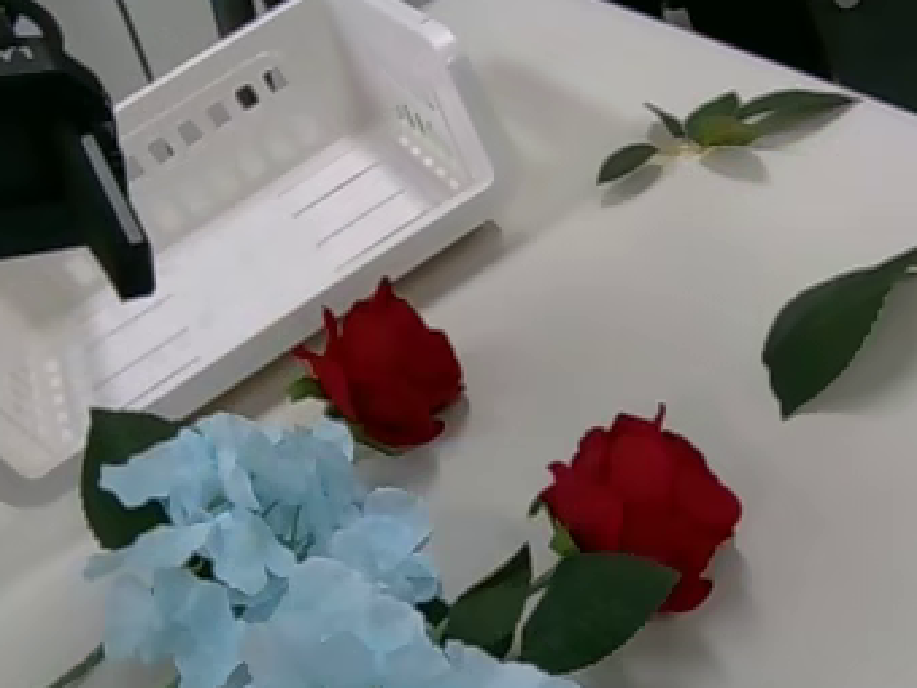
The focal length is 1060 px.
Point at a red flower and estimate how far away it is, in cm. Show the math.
Location: (635, 486)
Edges: (586, 438), (711, 583)
Size in pixels = sqrt((711 - 586)^2 + (583 - 438)^2) = 191 px
Actual size: about 7.8 cm
Depth = focal length * actual size / size in pixels = 1060 * 7.8 / 191 = 43.3 cm
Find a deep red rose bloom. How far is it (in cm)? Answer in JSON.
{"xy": [381, 365], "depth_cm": 52.8}
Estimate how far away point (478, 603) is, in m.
0.425
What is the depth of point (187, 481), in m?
0.382
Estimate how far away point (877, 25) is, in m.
2.110
